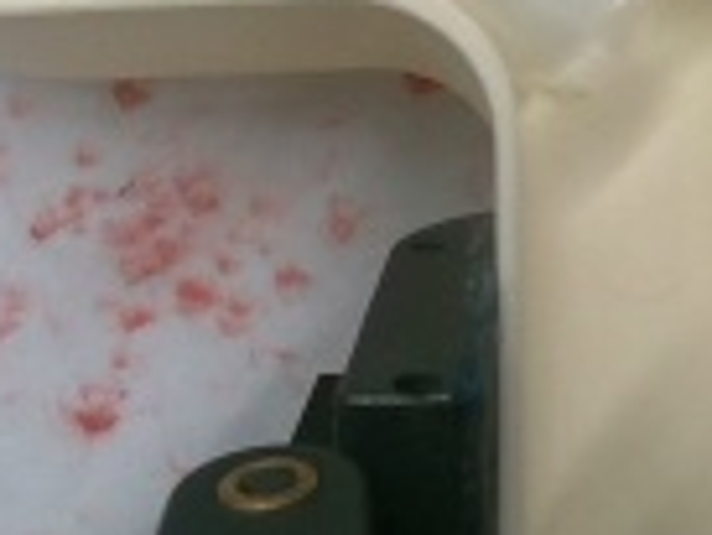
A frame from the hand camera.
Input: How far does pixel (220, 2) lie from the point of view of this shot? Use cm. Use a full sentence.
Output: In this image, the depth of pixel (220, 2) is roughly 9.5 centimetres.
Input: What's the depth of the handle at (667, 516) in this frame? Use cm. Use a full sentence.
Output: The depth of the handle at (667, 516) is 8.8 centimetres.
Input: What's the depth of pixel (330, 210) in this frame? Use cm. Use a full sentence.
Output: Along the camera's viewing axis, pixel (330, 210) is 12.7 centimetres out.
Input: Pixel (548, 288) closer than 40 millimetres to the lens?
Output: no
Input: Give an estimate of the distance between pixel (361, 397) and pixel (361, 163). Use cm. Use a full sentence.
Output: Between pixel (361, 397) and pixel (361, 163), the distance is 6.0 centimetres.
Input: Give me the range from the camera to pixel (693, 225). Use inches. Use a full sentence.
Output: Pixel (693, 225) has a depth from the camera of 3.7 inches.
